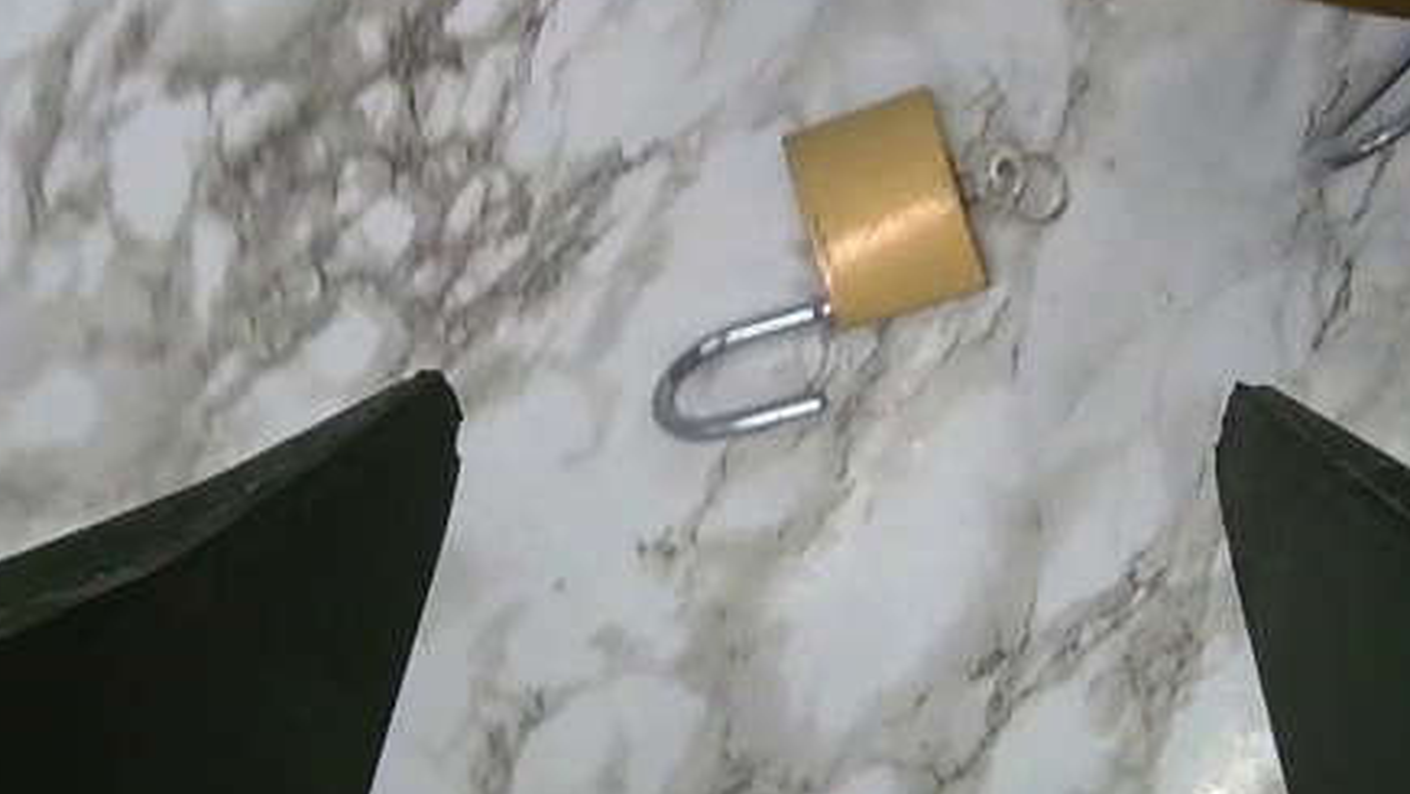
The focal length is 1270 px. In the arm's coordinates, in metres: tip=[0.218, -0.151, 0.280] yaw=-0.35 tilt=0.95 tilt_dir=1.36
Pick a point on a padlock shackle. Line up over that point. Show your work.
Padlock shackle: at (805, 319)
Spot straight below the gripper: (1026, 367)
Offset right in the image ~ -0.071 m
Offset up in the image ~ 0.016 m
Image right, in the arm's axes = (cos(yaw), sin(yaw)) = (cos(-0.35), sin(-0.35)) = (0.939, -0.343)
Image up, in the arm's axes = (-sin(yaw), cos(yaw)) = (0.343, 0.939)
Move = offset right * image right + offset up * image up = -0.071 * (0.939, -0.343) + 0.016 * (0.343, 0.939) = (-0.061, 0.039) m
Goal = tip + move = (0.218, -0.151) + (-0.061, 0.039) = (0.157, -0.112) m
Length of the move = sqrt((-0.061)**2 + 0.039**2) = 0.072 m
Lined up already (within 0.02 m)? 0.072 >= 0.02, so no
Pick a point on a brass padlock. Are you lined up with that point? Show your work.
Brass padlock: at (870, 173)
Spot straight below the gripper: (1026, 367)
Offset right in the image ~ -0.047 m
Offset up in the image ~ 0.061 m
Image right, in the arm's axes = (cos(yaw), sin(yaw)) = (cos(-0.35), sin(-0.35)) = (0.939, -0.343)
Image up, in the arm's axes = (-sin(yaw), cos(yaw)) = (0.343, 0.939)
Move = offset right * image right + offset up * image up = -0.047 * (0.939, -0.343) + 0.061 * (0.343, 0.939) = (-0.023, 0.073) m
Goal = tip + move = (0.218, -0.151) + (-0.023, 0.073) = (0.195, -0.078) m
Length of the move = sqrt((-0.023)**2 + 0.073**2) = 0.077 m
Lined up (within 0.02 m)? 0.077 >= 0.02, so no
